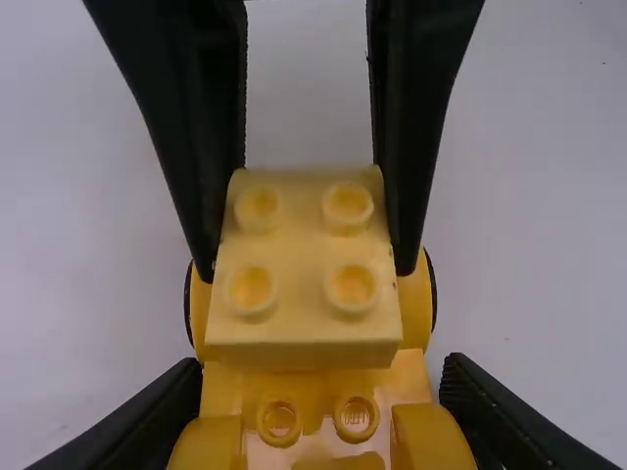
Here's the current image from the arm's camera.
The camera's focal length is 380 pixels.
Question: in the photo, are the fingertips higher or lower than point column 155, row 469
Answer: higher

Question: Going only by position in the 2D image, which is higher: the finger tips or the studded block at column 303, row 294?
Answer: the studded block at column 303, row 294

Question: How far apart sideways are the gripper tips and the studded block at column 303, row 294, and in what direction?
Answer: 0.4 centimeters left

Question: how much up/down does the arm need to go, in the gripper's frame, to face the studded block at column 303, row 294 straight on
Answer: 3.3 centimeters up

